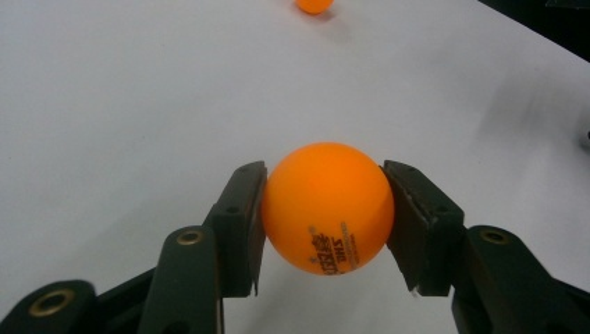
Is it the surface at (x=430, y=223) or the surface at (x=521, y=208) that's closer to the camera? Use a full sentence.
Between the surface at (x=430, y=223) and the surface at (x=521, y=208), the lens is nearest to the surface at (x=430, y=223).
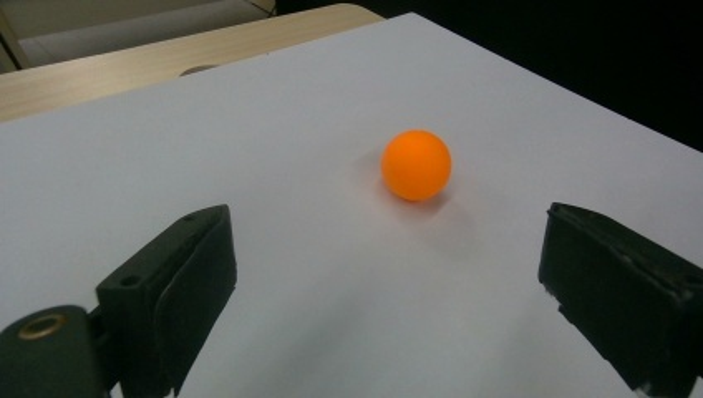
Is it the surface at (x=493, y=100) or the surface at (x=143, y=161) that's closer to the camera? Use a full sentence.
Between the surface at (x=493, y=100) and the surface at (x=143, y=161), the lens is nearest to the surface at (x=143, y=161).
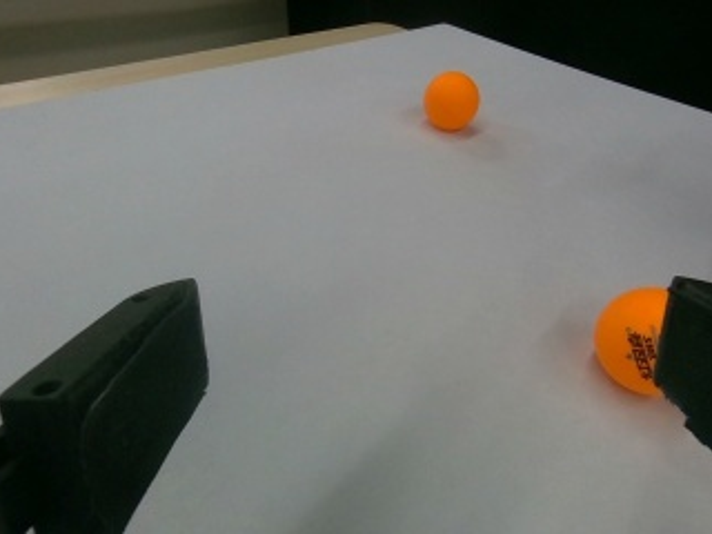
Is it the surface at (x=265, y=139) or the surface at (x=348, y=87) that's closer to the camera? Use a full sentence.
Between the surface at (x=265, y=139) and the surface at (x=348, y=87), the lens is nearest to the surface at (x=265, y=139).
